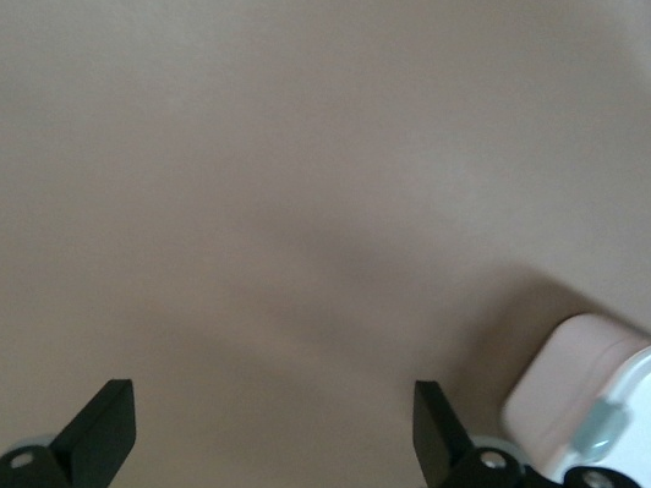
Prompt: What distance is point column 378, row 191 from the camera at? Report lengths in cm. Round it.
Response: 53 cm or so.

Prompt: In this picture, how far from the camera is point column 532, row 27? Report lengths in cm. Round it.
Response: The depth is 52 cm.

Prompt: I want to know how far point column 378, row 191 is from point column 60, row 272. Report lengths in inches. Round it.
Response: Approximately 14 in.

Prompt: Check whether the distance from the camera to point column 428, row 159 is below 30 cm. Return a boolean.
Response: false

